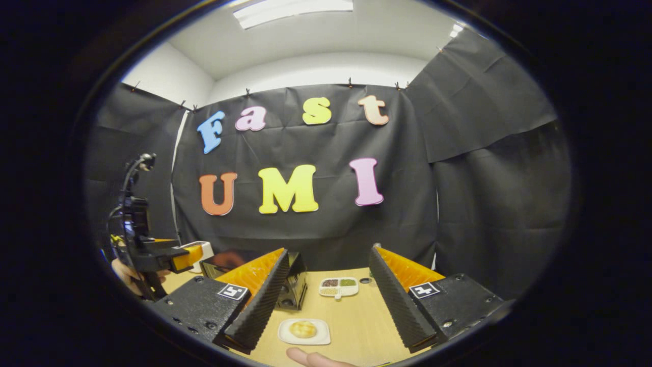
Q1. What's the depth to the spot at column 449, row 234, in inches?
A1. 28.3 inches.

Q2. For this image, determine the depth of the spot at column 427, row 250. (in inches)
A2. 32.9 inches.

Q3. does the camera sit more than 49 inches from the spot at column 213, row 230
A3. No.

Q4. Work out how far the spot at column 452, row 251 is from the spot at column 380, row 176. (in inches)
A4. 27.5 inches.

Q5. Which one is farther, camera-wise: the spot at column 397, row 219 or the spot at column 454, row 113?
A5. The spot at column 397, row 219.

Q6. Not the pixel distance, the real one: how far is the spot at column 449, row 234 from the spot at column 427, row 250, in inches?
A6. 8.1 inches.

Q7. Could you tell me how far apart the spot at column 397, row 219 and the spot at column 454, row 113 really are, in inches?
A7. 30.8 inches.

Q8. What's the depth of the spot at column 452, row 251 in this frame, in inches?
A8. 26.1 inches.

